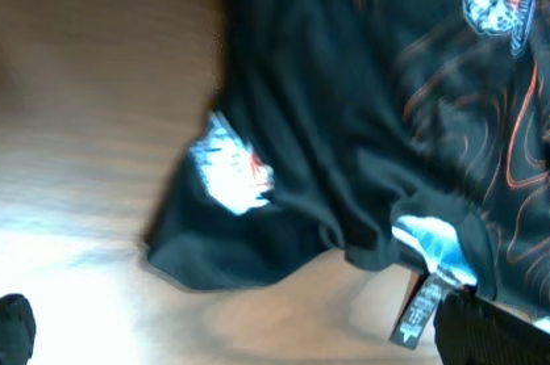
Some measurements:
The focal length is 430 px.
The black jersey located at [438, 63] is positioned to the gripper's right.
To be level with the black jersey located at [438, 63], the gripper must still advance 17.1 centimetres.
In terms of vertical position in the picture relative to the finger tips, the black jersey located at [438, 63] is further up.
